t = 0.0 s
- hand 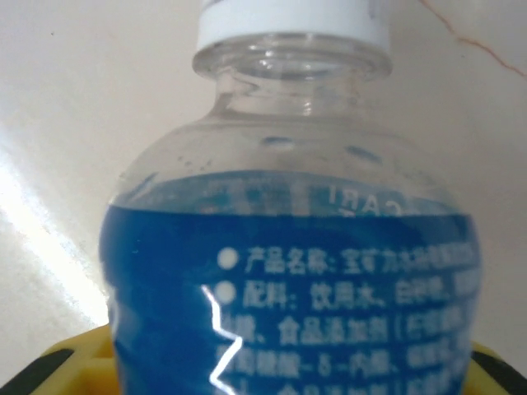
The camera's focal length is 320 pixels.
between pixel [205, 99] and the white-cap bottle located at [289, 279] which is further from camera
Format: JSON {"answer": "pixel [205, 99]"}
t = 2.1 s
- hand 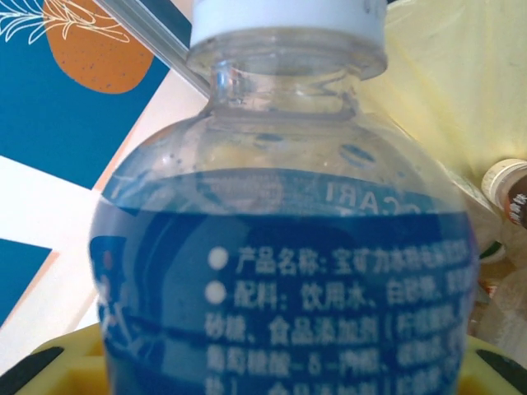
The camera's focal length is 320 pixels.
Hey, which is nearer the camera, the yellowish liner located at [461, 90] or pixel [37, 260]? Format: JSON {"answer": "yellowish liner located at [461, 90]"}
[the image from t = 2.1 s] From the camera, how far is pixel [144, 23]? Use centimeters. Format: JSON {"answer_cm": 47.6}
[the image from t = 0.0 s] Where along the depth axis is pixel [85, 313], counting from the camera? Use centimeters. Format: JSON {"answer_cm": 10.8}
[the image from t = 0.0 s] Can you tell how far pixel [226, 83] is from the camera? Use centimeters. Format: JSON {"answer_cm": 9.2}
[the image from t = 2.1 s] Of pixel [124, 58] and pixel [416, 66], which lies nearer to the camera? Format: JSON {"answer": "pixel [416, 66]"}
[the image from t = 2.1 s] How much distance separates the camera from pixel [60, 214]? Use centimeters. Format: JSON {"answer_cm": 54.5}
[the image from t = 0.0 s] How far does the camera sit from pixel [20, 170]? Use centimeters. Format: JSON {"answer_cm": 10.0}
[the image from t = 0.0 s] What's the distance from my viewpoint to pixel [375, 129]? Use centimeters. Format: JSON {"answer_cm": 9.9}
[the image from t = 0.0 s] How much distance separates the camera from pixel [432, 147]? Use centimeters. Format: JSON {"answer_cm": 10.1}
